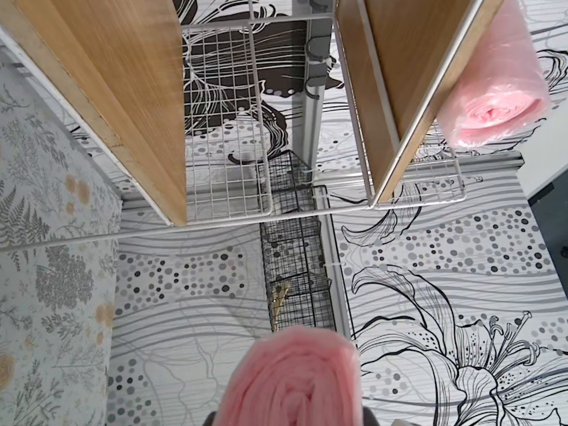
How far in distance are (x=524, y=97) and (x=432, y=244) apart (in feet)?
2.29

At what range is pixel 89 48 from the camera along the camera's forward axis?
0.16 m

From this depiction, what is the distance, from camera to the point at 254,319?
0.78 meters

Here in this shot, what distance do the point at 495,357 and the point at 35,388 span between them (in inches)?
31.43

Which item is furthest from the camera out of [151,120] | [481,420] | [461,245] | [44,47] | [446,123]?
[461,245]

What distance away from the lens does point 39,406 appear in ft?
1.57

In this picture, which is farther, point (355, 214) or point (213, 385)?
point (355, 214)

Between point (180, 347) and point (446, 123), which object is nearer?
point (446, 123)

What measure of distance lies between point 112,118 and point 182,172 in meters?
0.12

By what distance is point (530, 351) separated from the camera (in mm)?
751

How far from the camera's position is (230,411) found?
7.6 cm

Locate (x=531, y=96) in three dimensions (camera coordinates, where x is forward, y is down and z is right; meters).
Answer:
(0.179, -0.053, 0.120)

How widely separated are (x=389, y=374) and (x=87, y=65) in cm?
73.5

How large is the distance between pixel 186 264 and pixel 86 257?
22.7 cm

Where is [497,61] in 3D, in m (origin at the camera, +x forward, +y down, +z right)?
(0.170, -0.065, 0.098)

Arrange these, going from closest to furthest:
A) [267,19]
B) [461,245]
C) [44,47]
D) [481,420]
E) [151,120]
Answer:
[44,47] < [151,120] < [267,19] < [481,420] < [461,245]

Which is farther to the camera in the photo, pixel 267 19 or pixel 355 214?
pixel 355 214

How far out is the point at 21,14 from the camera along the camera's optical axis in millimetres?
114

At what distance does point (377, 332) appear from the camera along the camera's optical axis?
0.76 meters

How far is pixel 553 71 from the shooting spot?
66.6 centimetres

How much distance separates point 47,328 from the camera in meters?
0.51

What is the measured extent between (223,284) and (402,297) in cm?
38.5

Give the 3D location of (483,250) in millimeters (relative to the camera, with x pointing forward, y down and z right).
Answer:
(829, 79, 449)
